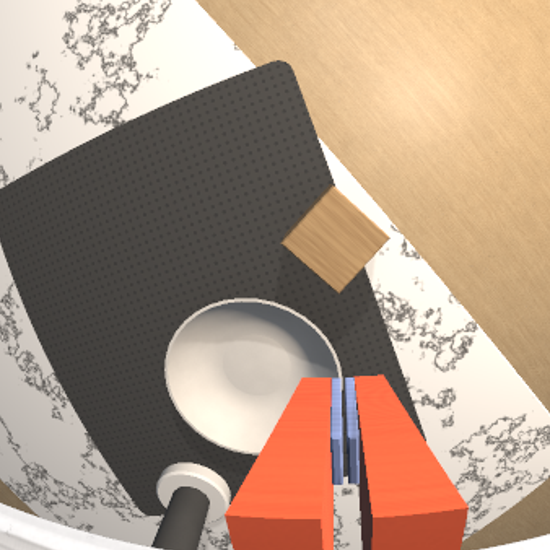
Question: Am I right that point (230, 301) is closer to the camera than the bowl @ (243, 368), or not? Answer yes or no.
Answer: yes

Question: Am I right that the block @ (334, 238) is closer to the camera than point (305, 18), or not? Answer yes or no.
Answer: yes

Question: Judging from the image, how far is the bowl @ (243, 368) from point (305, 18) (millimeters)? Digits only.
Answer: 1099

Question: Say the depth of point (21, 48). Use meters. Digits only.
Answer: 0.388

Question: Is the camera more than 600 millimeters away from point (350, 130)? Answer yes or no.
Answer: yes

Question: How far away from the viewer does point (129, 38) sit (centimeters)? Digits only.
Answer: 37.7

